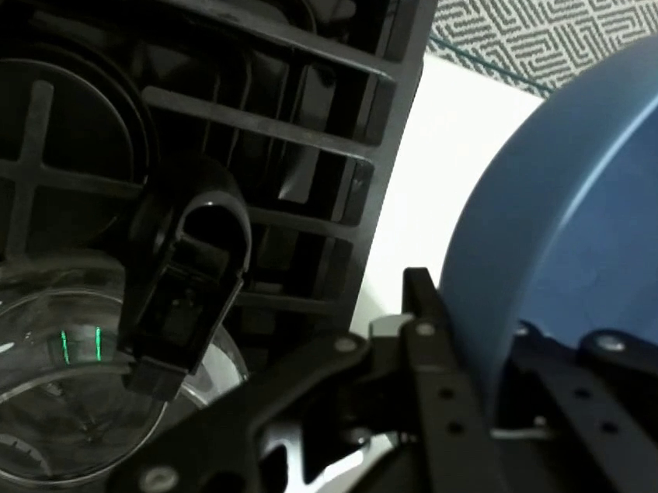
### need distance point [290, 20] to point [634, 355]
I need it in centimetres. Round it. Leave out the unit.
28

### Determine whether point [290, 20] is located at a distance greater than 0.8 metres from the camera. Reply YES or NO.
NO.

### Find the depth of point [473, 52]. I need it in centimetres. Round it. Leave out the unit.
143

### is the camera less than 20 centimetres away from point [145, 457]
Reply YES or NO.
YES.

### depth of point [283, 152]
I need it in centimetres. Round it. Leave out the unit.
36

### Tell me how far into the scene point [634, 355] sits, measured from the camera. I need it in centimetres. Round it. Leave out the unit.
12

